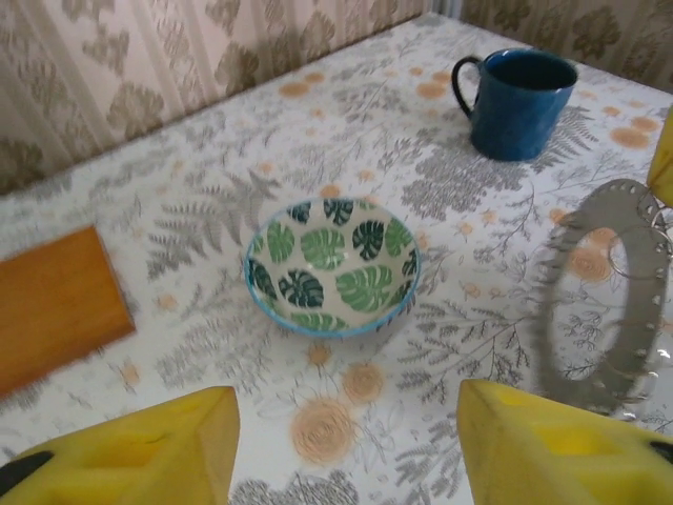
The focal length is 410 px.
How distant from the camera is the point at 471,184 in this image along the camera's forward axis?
41.7 cm

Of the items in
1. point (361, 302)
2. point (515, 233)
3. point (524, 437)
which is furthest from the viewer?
point (515, 233)

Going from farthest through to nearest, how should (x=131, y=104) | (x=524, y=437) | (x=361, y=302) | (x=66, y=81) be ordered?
(x=131, y=104) > (x=66, y=81) > (x=361, y=302) > (x=524, y=437)

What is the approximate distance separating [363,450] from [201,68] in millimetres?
467

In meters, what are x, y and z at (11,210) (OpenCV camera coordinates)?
(-0.328, -0.042, 0.404)

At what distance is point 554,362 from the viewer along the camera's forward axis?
289 mm

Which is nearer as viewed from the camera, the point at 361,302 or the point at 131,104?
the point at 361,302

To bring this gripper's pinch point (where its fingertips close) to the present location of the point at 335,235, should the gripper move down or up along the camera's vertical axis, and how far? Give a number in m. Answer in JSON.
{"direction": "up", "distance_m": 0.049}

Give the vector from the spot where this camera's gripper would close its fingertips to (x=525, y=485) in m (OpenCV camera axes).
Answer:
(0.024, -0.001, -0.036)

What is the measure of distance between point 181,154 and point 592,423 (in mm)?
471

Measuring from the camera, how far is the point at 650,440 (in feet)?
0.21

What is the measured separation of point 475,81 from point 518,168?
0.19 m

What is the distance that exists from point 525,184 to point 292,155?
0.25 metres

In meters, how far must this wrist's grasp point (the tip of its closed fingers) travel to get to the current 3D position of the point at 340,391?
0.20

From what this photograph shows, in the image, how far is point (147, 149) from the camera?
1.526ft

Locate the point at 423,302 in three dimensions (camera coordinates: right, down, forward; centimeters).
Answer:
(6.6, 3.9, 32.7)

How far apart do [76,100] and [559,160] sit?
1.704 feet

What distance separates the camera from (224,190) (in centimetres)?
41.7

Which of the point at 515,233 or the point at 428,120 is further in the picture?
the point at 428,120

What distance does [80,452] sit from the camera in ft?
0.21

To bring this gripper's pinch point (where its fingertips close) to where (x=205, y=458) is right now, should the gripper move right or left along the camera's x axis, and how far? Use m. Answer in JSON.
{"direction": "left", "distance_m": 0.025}

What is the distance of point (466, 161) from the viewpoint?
1.447 ft

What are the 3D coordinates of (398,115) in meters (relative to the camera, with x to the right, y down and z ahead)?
(0.071, -0.169, 0.502)

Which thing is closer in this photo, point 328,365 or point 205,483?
point 205,483

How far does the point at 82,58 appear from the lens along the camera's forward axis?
1.342 feet

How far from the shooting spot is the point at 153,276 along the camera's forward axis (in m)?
0.35
